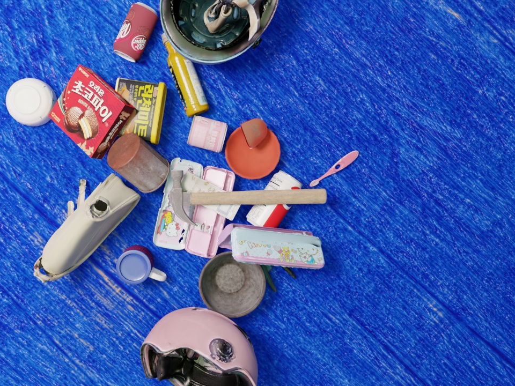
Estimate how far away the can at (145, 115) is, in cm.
106.8
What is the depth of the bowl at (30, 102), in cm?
106.7
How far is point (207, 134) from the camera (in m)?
1.043
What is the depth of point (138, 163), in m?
1.002
